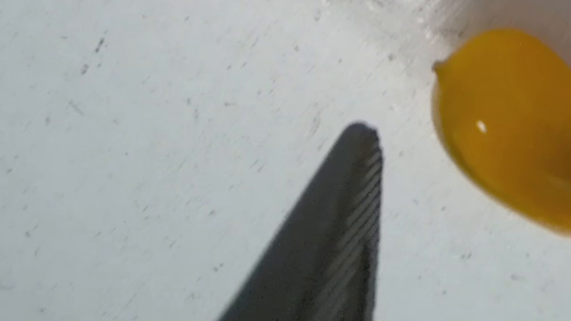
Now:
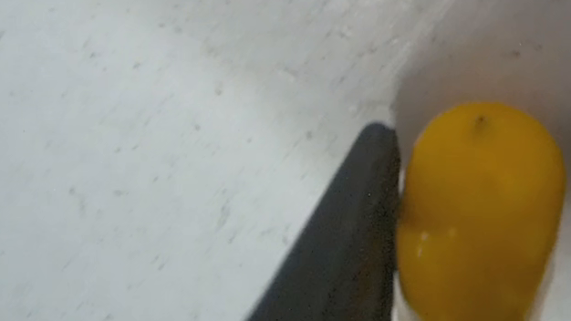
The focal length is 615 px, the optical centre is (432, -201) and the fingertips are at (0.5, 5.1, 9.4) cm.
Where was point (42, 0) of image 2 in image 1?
out of view
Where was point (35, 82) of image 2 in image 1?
[164, 7]
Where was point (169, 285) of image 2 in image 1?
[265, 186]
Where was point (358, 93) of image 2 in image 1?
[433, 22]
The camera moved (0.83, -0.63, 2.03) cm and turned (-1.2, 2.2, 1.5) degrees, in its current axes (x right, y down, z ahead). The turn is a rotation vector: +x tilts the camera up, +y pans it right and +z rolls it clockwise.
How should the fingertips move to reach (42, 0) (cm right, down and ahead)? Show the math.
Match in image 1: out of view, so can't triangulate
Depth by eye ≈ 10.0 cm
Right of the camera ≈ -6.4 cm
Down from the camera ≈ 3.1 cm
Offset = (right, down, depth) − fingertips = (-6.4, 3.1, 10.0) − (0.5, 5.1, 9.4) = (-6.9, -2.0, 0.6) cm
Between the fingers? no
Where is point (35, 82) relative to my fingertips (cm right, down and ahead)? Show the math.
Match in image 1: (164, 7)
Lens distortion: small
Corrected for the turn = (164, 7) rotated by (1.2, -2.2, -1.5) degrees = (143, 4)
Parallax in x = 143 − 35 = 108 px
Pixels from centre = 143 − 432 = -289 px
Depth = (focal length × move right − pixels from centre × move ahead) ÷ parallax = (615 × 0.83 − (-289) × 2.03) ÷ 108 = (510.45 − (-586.67)) ÷ 108 = 1097.12 ÷ 108 = 10.2 cm
Right of the camera ≈ -6.6 cm
Down from the camera ≈ 4.4 cm
Offset = (right, down, depth) − fingertips = (-6.6, 4.4, 10.2) − (0.5, 5.1, 9.4) = (-7.1, -0.7, 0.8) cm
Between the fingers? no
